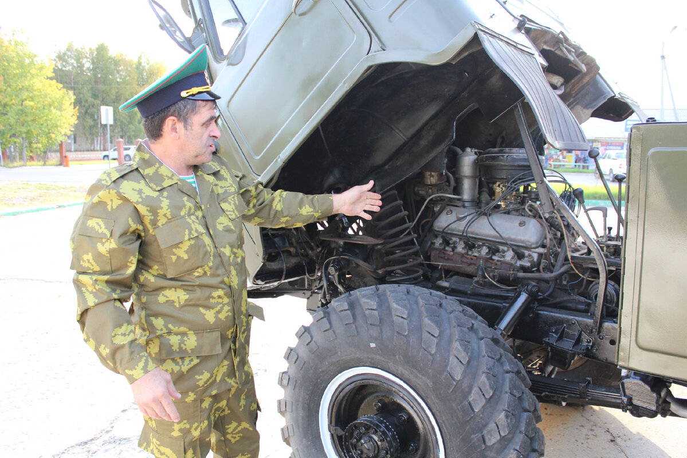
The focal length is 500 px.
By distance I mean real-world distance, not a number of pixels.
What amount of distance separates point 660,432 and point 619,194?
1.82 meters

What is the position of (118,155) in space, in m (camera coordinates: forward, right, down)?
(32.29, -14.42, -4.73)

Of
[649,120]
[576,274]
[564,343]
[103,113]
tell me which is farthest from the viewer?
[103,113]

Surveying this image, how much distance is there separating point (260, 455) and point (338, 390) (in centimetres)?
94

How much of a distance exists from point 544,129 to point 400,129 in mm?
1019

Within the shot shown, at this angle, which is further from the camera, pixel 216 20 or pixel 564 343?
pixel 216 20

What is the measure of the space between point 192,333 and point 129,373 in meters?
0.36

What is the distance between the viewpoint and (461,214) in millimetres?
3257

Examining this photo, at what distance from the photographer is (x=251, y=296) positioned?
3.74 m

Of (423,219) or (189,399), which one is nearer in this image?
(189,399)

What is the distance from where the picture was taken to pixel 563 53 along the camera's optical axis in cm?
302

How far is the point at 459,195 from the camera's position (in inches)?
130

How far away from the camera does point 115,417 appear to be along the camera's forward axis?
131 inches

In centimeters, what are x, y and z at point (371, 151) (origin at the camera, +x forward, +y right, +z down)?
(301, 16, -46)

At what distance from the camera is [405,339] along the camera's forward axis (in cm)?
217

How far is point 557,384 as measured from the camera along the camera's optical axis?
2.38 m

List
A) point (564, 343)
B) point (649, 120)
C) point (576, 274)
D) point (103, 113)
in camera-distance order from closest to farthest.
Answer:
point (649, 120)
point (564, 343)
point (576, 274)
point (103, 113)

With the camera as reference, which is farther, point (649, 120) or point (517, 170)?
point (517, 170)

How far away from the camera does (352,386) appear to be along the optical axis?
2362 millimetres

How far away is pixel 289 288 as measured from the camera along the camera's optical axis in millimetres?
3733

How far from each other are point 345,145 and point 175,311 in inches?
56.5

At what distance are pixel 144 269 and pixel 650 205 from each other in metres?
1.90

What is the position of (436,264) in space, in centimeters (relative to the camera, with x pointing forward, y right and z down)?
(334, 62, 24)
